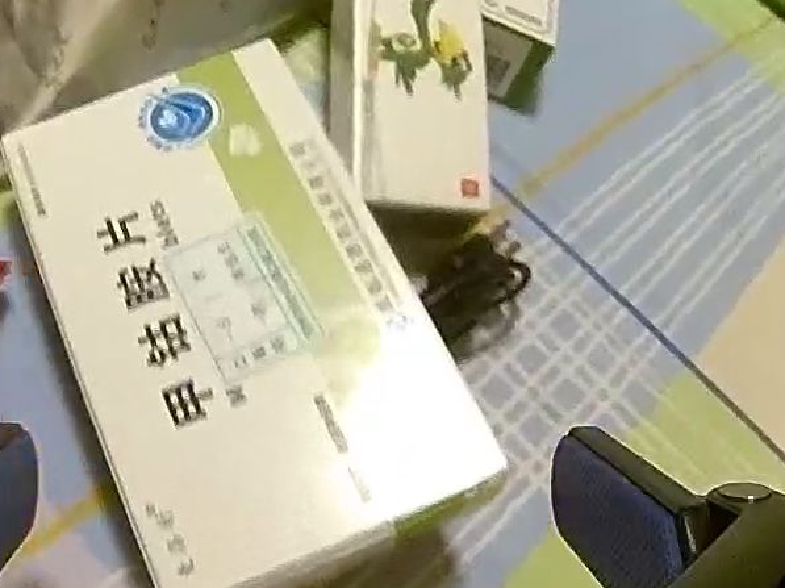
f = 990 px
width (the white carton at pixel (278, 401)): 6.7 cm
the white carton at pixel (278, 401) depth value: 18.4 cm
